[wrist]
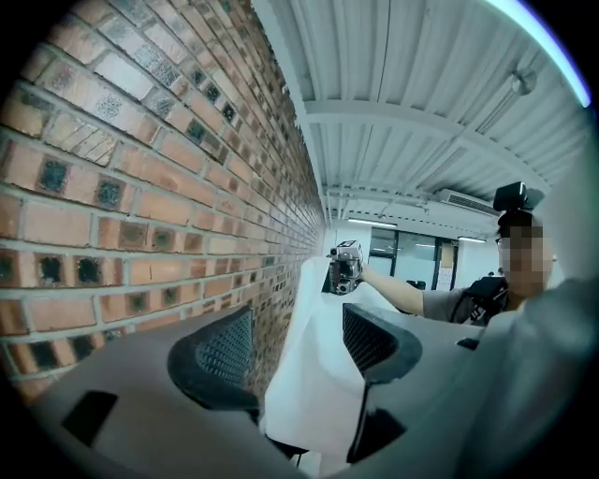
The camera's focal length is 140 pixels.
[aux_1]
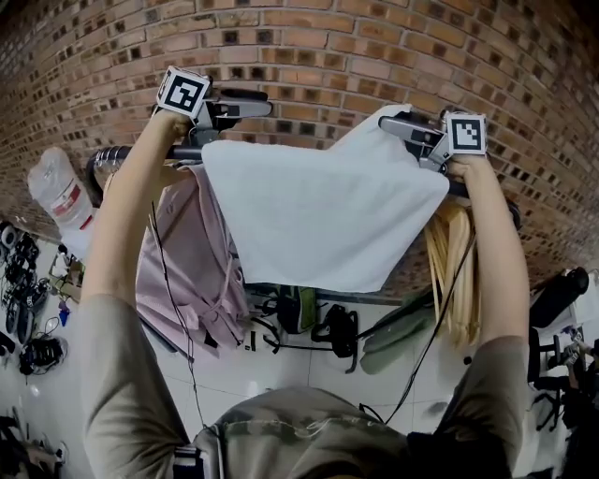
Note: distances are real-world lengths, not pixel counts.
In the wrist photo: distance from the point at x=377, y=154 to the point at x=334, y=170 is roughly 0.76 meters
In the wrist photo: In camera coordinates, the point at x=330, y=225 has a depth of 4.10 meters.
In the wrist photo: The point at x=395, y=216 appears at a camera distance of 3.85 meters.
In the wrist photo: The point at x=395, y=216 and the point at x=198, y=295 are 4.88 meters apart.
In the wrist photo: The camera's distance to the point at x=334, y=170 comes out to 2.17 meters.
